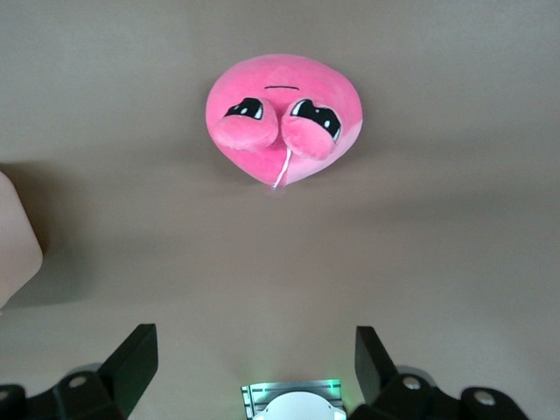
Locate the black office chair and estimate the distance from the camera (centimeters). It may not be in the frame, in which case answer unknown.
unknown
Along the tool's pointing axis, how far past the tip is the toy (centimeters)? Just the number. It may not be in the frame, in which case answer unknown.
16.3
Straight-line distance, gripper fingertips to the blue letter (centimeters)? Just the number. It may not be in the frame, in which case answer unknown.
unknown
